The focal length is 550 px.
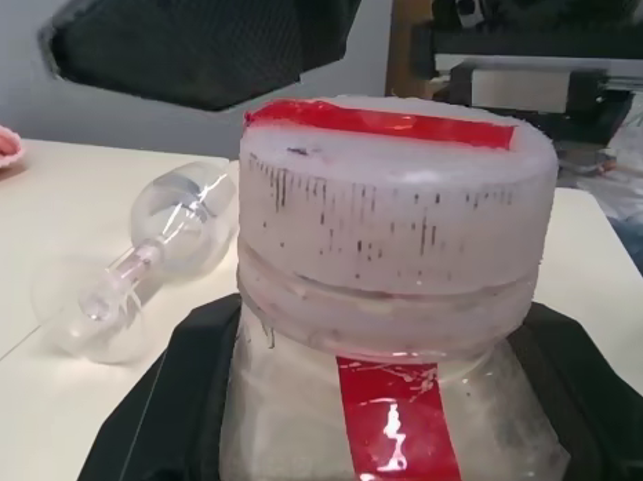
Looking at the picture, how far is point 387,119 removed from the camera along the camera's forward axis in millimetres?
68

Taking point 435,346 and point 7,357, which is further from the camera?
point 7,357

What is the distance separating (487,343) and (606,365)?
0.054 feet

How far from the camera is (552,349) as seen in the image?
7.0 cm

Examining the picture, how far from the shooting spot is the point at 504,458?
2.35 inches

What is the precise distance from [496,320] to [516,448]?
0.048 ft

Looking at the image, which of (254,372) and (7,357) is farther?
(7,357)

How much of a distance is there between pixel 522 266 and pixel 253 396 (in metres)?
0.035

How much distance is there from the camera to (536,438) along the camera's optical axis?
62 millimetres

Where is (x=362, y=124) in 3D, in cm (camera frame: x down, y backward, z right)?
(-1.4, -6.8, 0.5)

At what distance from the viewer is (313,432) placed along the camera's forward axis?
61 mm

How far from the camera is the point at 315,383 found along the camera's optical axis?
0.064 metres

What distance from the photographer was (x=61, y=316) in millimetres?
303

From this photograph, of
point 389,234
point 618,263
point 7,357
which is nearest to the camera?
point 389,234

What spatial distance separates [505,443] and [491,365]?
0.035 ft

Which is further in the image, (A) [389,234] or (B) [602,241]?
(B) [602,241]

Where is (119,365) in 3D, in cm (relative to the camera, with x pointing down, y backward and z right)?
(7.0, -30.0, -11.3)

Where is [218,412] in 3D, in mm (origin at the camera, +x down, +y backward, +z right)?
(20, -63, -12)

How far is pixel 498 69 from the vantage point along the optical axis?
120mm

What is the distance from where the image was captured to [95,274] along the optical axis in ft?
0.987

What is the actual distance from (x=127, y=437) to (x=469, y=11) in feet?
0.351

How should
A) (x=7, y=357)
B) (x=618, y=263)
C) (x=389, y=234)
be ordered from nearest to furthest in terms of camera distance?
(x=389, y=234)
(x=7, y=357)
(x=618, y=263)
